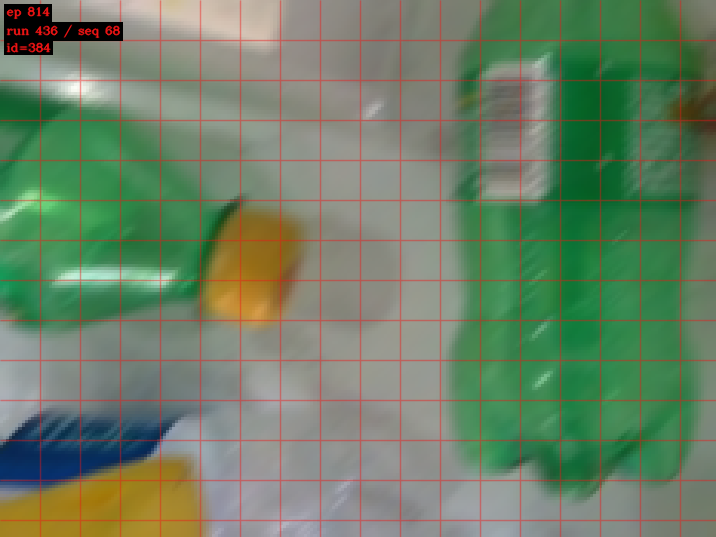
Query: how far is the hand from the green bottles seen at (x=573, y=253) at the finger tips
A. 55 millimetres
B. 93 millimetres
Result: B
